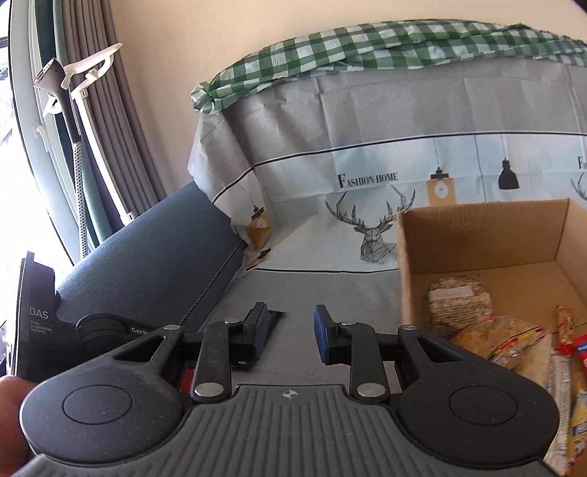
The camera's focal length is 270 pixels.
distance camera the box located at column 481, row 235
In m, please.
0.300 metres
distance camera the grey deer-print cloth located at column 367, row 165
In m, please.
0.538 metres
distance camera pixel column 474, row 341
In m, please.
0.203 metres
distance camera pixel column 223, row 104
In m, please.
0.534 metres
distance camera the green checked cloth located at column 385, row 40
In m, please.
0.422 metres
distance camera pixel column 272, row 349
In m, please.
0.343 metres
